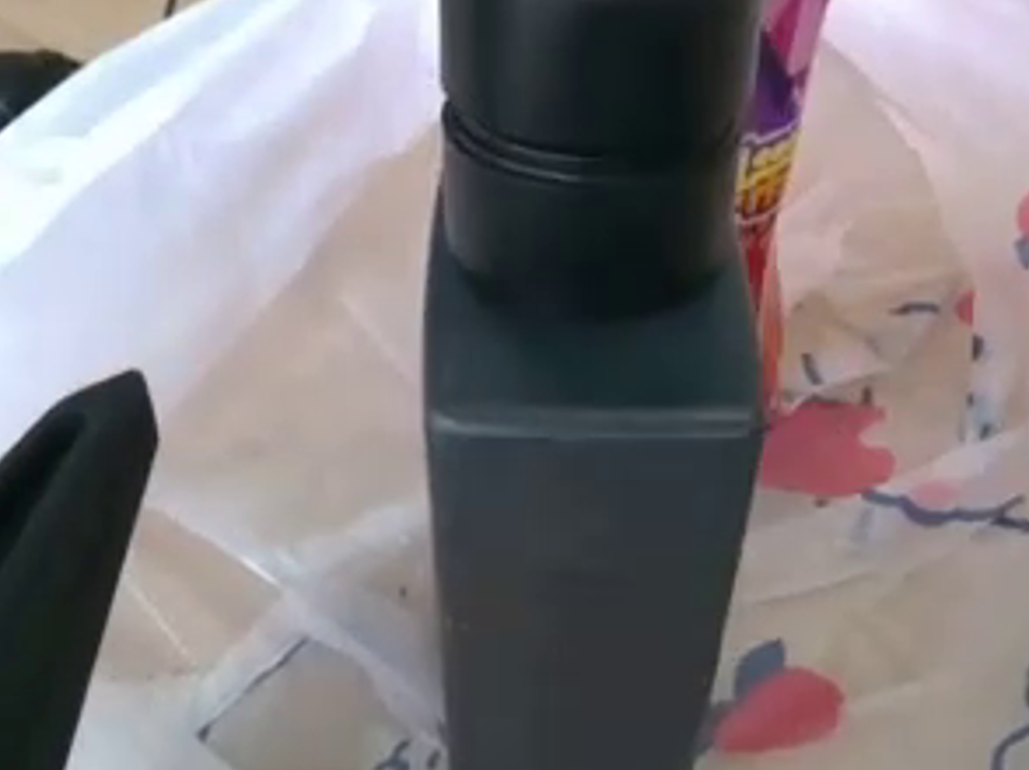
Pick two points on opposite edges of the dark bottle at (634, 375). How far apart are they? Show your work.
Physical size ≈ 3.1 cm
Opposite edges: (424, 372), (756, 377)
Apparent size = √((756 - 424)² + (377 - 372)²) = 332 px
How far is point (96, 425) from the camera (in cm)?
10.8
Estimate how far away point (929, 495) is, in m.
0.24
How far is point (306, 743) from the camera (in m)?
0.19
